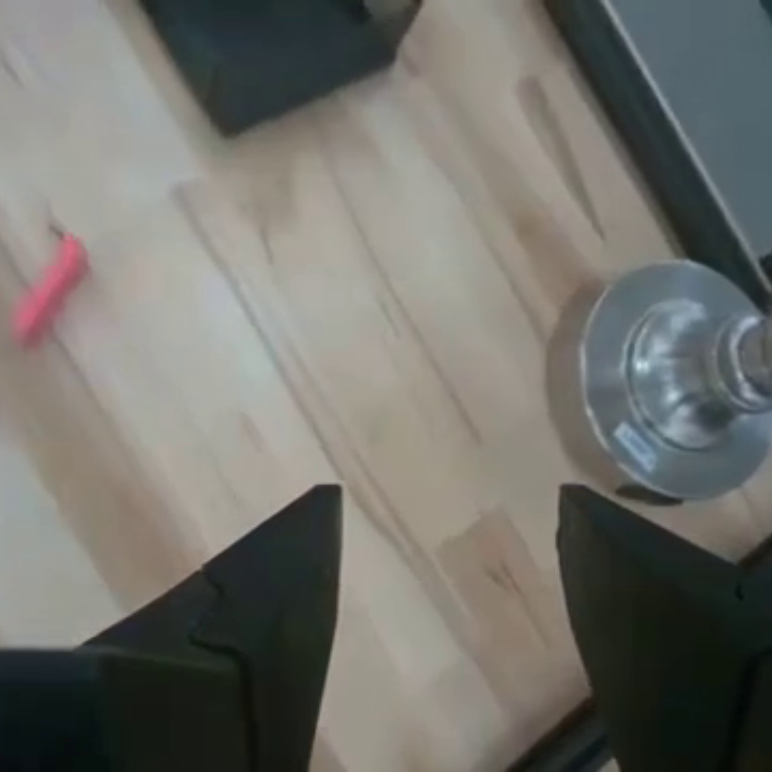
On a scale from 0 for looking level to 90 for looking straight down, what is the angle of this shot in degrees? 71°
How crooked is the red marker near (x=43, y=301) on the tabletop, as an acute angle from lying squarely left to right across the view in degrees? 62°
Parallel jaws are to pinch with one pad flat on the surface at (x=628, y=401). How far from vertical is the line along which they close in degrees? 27°
